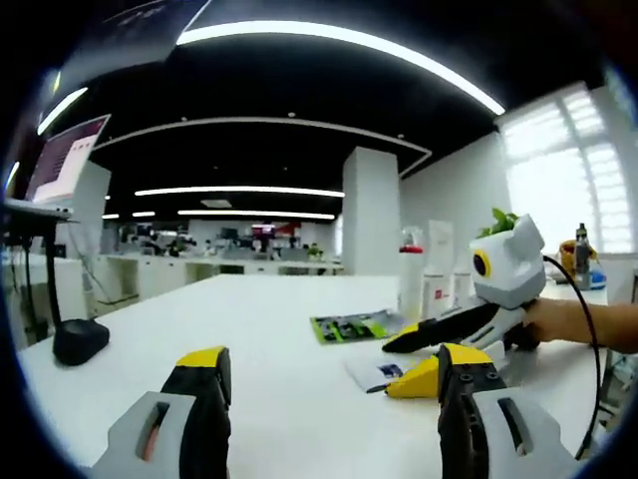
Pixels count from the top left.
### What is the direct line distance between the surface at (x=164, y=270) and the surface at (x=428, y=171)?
They're about 440 cm apart.

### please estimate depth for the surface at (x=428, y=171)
Approximately 335 cm.

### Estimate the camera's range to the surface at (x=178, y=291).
47 cm.

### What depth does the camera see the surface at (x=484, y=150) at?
204 cm.

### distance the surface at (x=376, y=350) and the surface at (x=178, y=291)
It comes to 53 cm.

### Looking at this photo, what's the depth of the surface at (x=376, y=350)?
Somewhere near 23 cm.

